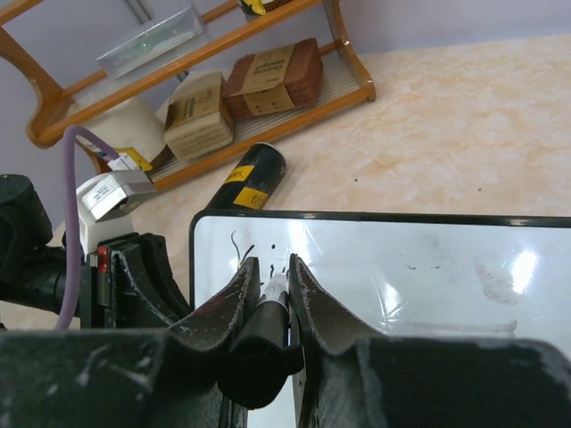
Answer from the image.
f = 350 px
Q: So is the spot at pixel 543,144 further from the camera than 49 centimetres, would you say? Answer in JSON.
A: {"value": false}
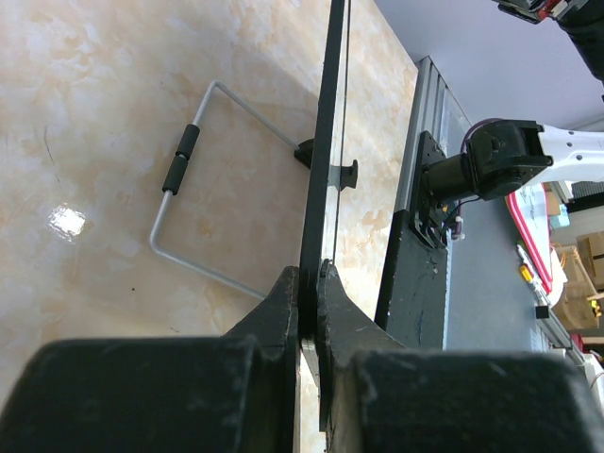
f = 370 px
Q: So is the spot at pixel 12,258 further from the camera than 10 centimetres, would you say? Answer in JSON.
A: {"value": true}
